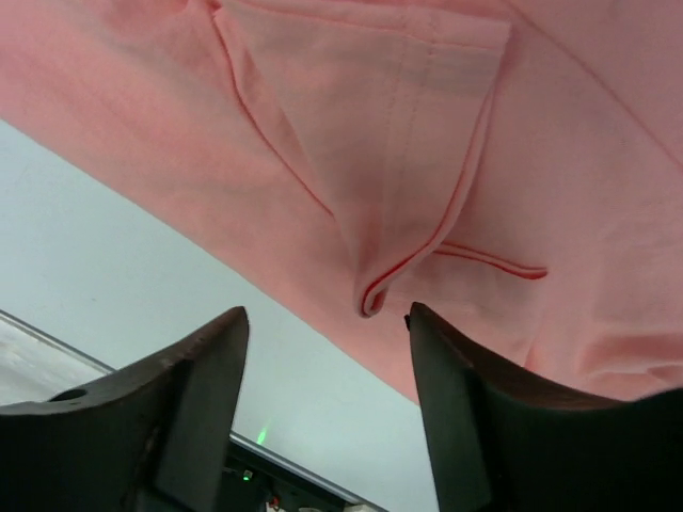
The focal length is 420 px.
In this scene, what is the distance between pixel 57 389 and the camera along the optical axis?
0.358 m

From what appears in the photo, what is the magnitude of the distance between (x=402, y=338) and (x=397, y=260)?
0.074m

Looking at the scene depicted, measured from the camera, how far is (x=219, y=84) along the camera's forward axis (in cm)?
13.2

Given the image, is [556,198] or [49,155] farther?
[49,155]

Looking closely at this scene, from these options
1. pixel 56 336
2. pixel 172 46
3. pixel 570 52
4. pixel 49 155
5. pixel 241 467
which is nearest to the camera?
pixel 570 52

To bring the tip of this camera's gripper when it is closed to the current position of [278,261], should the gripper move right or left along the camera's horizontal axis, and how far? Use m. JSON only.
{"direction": "left", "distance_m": 0.024}

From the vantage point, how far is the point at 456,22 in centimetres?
9.7

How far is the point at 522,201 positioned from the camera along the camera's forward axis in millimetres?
135

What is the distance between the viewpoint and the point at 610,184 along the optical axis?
0.126 m

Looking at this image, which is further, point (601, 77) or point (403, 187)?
point (403, 187)

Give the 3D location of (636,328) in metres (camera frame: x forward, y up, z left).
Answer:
(0.164, -0.027, -0.115)

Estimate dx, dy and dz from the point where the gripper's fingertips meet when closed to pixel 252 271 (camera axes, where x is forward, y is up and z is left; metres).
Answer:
(0.042, 0.014, 0.036)

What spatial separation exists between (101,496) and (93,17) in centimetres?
13.4

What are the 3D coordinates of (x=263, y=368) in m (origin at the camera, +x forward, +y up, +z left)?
(0.262, -0.068, 0.050)

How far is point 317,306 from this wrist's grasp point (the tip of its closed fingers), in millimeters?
55

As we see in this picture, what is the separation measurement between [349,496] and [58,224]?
0.324m

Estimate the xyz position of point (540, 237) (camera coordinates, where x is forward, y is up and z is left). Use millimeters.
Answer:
(145, 8, -68)

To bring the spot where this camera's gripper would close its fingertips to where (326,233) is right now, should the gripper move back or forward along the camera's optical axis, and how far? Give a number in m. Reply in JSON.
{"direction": "forward", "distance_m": 0.022}

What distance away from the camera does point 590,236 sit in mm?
142

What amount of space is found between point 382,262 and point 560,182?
0.201 ft

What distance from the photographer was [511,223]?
0.142m

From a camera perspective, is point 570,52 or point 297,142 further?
point 297,142

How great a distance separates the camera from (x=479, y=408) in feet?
0.252

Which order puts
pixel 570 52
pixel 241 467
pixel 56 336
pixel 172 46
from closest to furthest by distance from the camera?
pixel 570 52, pixel 172 46, pixel 56 336, pixel 241 467

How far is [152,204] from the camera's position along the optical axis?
17.4 centimetres

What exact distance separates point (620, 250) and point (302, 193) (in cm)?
11.4

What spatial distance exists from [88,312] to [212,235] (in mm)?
142
